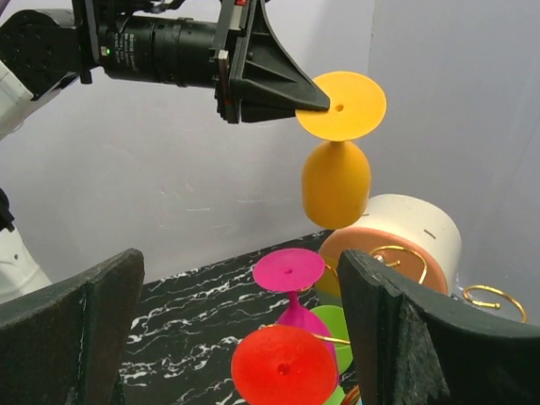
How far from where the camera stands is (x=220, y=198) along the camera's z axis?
2.964ft

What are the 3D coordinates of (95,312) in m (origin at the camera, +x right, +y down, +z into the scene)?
(-0.049, 0.031, 0.101)

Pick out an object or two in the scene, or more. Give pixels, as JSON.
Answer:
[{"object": "green glass", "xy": [331, 328]}, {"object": "yellow wine glass", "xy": [335, 177]}]

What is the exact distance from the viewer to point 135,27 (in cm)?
31.1

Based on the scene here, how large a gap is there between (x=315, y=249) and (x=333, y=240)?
0.355 m

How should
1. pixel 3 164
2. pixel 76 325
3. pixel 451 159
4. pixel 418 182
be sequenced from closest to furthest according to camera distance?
pixel 76 325 < pixel 3 164 < pixel 451 159 < pixel 418 182

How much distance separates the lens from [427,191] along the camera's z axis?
34.67 inches

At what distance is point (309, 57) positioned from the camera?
0.858 metres

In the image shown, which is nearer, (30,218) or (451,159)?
(30,218)

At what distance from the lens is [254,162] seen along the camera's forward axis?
0.907 metres

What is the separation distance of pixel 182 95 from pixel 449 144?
0.575 meters

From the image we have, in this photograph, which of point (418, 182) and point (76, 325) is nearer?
point (76, 325)

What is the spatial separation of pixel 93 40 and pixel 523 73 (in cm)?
69.0

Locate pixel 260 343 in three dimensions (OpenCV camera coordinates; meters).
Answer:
(-0.007, 0.107, 0.278)

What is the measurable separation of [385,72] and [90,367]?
943 millimetres

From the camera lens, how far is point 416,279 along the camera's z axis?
1.906 ft

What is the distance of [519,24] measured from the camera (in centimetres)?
64.6

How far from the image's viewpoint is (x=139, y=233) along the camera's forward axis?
841 mm
